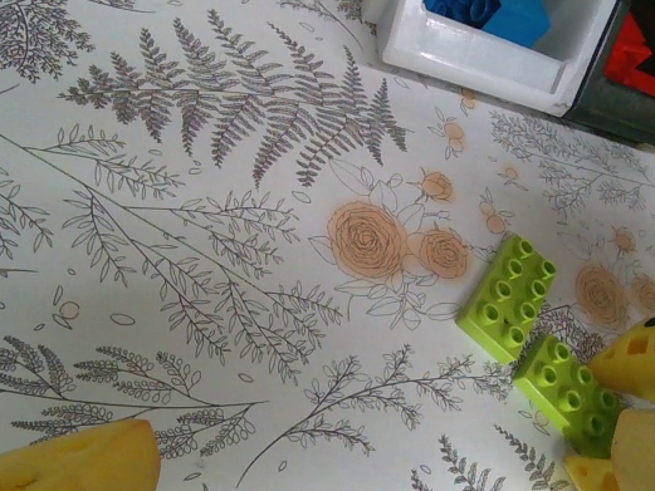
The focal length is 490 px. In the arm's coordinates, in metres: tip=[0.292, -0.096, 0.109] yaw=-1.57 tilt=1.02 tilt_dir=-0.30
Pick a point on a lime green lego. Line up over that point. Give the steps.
Lime green lego: at (498, 317)
Going straight down, the gripper lands at: (265, 478)
Gap right in the picture ≈ 0.096 m
Gap up in the picture ≈ 0.070 m
Picture right, in the arm's axes = (cos(yaw), sin(yaw)) = (cos(-1.57), sin(-1.57)) = (0.001, -1.000)
Picture up, in the arm's axes = (-sin(yaw), cos(yaw)) = (1.000, 0.001)
Move = gap right × picture right + gap up × picture up = 0.096 × (0.001, -1.000) + 0.070 × (1.000, 0.001) = (0.070, -0.096) m
Goal = tip + move = (0.292, -0.096) + (0.070, -0.096) = (0.362, -0.192) m
Distance to move = √(0.070² + (-0.096)²) = 0.119 m
Already lined up (within 0.02 m)? 0.119 ≥ 0.02, so no
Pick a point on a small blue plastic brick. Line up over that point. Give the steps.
Small blue plastic brick: at (519, 20)
Going straight down, the gripper lands at: (265, 478)
Gap right in the picture ≈ 0.100 m
Gap up in the picture ≈ 0.225 m
Picture right, in the arm's axes = (cos(yaw), sin(yaw)) = (cos(-1.57), sin(-1.57)) = (0.001, -1.000)
Picture up, in the arm's axes = (-sin(yaw), cos(yaw)) = (1.000, 0.001)
Move = gap right × picture right + gap up × picture up = 0.100 × (0.001, -1.000) + 0.225 × (1.000, 0.001) = (0.225, -0.100) m
Goal = tip + move = (0.292, -0.096) + (0.225, -0.100) = (0.517, -0.196) m
Distance to move = √(0.225² + (-0.100)²) = 0.246 m
Already lined up (within 0.02 m)? 0.246 ≥ 0.02, so no
